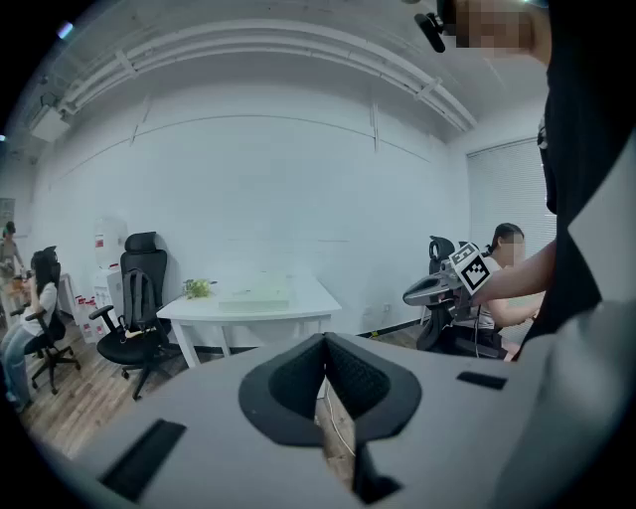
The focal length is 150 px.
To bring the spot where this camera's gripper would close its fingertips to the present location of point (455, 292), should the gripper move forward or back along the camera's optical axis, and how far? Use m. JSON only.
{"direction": "forward", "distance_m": 0.131}

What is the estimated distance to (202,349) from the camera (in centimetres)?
109.8

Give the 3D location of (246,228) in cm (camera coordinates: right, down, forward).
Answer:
(-57.1, -21.1, 110.1)

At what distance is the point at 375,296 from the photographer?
4.919 ft

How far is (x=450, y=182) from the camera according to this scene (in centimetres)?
163.7

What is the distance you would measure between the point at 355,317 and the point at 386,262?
65.2 centimetres

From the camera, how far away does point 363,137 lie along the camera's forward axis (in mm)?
1238

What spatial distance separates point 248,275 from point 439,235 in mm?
2261

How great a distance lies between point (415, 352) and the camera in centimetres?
6.5

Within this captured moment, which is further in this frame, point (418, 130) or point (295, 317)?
point (418, 130)

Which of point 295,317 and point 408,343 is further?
point 408,343

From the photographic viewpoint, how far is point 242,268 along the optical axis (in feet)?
3.72

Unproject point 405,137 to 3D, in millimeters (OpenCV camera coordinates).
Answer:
(1020, -1393, 1364)

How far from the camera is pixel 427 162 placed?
4.876 feet

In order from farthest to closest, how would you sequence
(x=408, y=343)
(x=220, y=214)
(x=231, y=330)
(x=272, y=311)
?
(x=408, y=343)
(x=231, y=330)
(x=220, y=214)
(x=272, y=311)

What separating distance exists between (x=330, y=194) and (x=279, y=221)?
0.49 meters

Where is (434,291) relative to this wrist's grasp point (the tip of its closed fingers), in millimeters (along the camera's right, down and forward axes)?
(240, 26, 163)

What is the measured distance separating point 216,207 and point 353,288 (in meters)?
1.40

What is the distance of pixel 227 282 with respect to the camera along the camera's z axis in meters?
0.99

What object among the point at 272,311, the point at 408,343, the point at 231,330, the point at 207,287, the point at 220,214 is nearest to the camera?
the point at 272,311

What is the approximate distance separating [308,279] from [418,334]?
5.191 feet

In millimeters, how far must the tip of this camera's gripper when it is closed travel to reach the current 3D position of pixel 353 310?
1474

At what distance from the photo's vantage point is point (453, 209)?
170.5cm

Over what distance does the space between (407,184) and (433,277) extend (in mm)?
1559

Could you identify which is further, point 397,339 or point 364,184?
point 397,339

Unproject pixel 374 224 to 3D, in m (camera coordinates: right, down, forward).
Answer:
(0.522, -0.296, 1.377)

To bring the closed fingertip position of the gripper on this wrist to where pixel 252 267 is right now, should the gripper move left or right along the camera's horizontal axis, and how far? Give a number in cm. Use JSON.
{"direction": "left", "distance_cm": 54.9}
